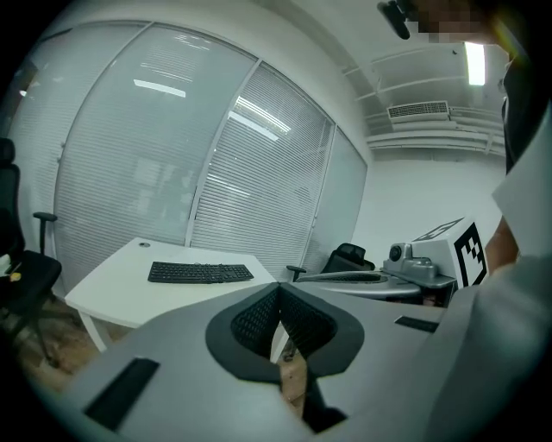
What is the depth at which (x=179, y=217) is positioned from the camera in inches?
26.22

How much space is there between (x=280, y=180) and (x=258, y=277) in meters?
0.725

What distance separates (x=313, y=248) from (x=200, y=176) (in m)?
1.216

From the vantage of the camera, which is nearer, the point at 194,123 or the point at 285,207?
the point at 194,123

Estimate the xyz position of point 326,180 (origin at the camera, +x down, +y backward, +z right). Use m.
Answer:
(-0.419, -1.284, 0.520)

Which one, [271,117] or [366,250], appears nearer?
[271,117]

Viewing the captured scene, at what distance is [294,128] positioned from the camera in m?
0.976

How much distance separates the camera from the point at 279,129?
90.4 centimetres

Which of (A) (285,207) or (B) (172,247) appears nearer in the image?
(B) (172,247)

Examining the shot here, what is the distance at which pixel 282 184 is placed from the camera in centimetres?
101.6

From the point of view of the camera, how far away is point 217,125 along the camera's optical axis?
672 millimetres

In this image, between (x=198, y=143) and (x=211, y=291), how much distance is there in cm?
78.5

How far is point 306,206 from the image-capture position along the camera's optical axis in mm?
1199

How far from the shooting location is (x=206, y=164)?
0.680 meters

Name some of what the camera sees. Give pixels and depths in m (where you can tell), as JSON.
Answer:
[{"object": "keyboard", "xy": [199, 273], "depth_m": 0.454}, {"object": "desk", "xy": [113, 290]}]

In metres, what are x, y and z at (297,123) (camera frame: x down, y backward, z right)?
(-0.857, -0.978, 0.178)

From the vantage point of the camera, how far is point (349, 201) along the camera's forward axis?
161.7 cm

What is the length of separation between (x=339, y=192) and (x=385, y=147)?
127.8 centimetres
